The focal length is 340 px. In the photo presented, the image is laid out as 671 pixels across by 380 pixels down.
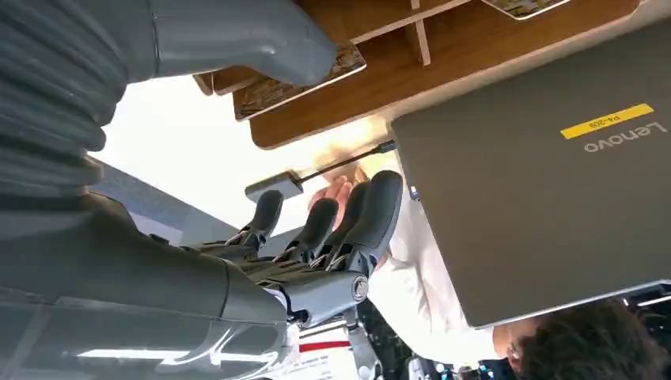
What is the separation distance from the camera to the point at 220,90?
0.532 ft

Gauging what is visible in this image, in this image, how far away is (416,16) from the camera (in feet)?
0.480

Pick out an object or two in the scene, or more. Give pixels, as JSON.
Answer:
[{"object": "card", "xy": [265, 95]}]

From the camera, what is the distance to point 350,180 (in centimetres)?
48.5

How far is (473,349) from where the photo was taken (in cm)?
72.0

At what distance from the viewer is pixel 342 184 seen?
0.462 m

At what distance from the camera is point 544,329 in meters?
0.555

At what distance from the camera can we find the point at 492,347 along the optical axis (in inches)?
28.00
